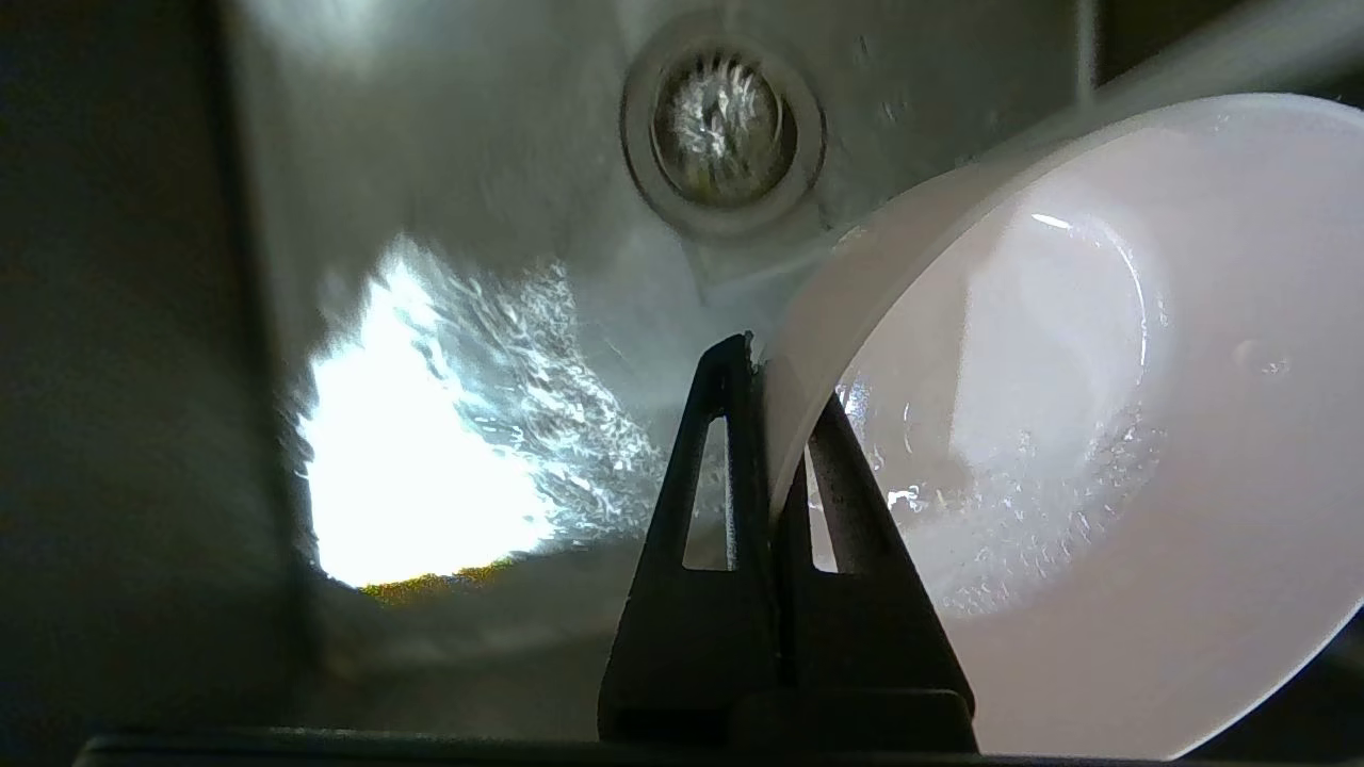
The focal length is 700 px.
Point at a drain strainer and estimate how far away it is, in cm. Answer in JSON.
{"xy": [724, 129], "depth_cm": 36.9}
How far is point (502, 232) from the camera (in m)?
0.350
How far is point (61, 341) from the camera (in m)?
0.183
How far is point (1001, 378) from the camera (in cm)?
15.9
